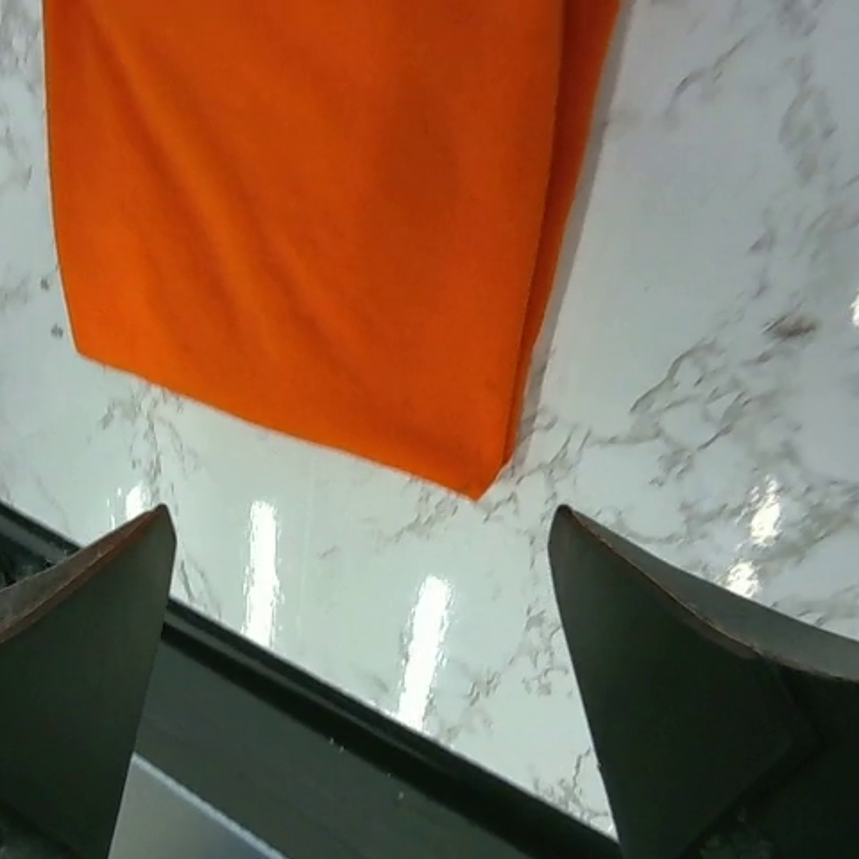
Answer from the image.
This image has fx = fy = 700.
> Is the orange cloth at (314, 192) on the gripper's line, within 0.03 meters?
Yes.
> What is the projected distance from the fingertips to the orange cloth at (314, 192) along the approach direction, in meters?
0.145 meters.
